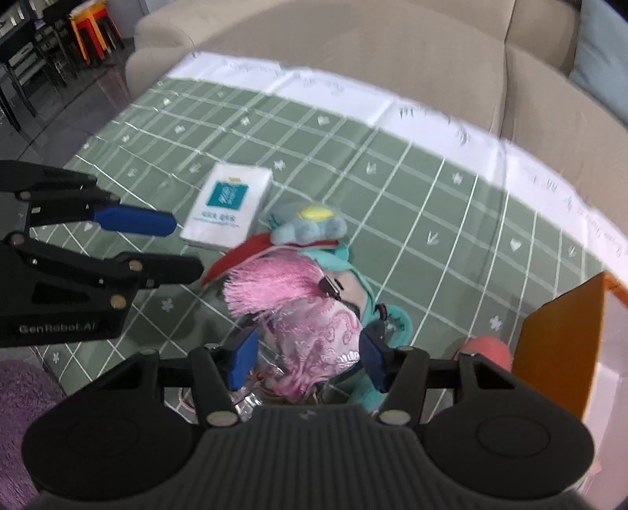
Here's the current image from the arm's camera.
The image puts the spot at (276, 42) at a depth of 481 mm.
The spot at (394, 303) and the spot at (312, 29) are 620 mm apart.
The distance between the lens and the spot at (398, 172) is 311 mm.
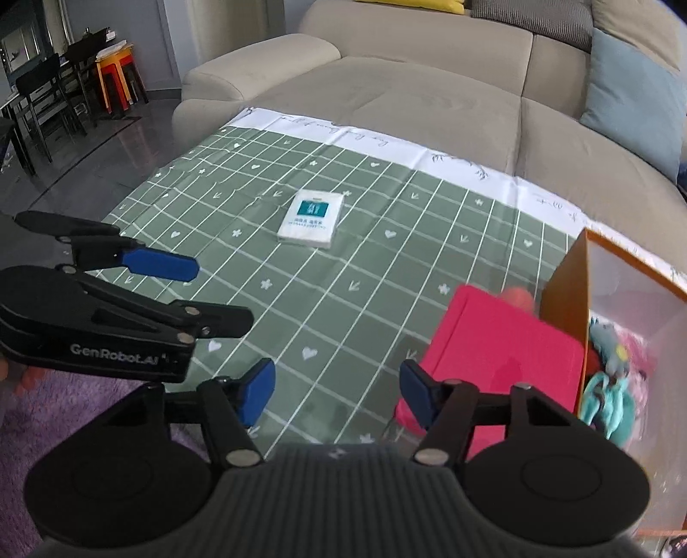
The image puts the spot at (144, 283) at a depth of 380 mm.
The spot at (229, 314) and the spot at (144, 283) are 306 mm apart.
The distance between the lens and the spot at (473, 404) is 83 mm.
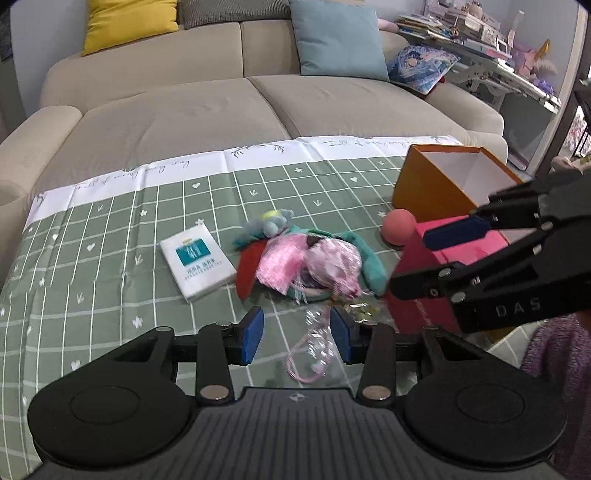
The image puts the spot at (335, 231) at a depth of 392 mm.
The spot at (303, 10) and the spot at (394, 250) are 1121 mm apart.
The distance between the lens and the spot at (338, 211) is 424 mm.
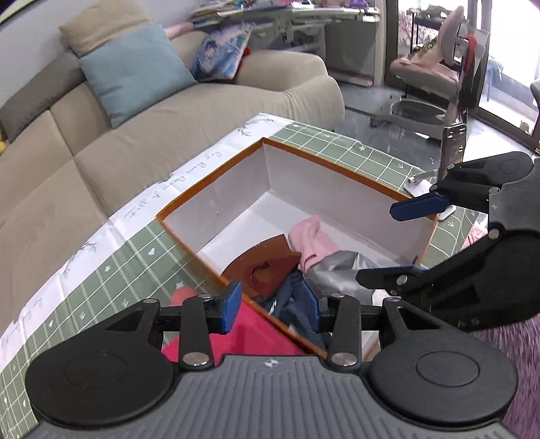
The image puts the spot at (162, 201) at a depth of 494 mm.
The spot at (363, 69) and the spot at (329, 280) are 2122 mm apart.
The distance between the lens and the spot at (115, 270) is 393 mm.
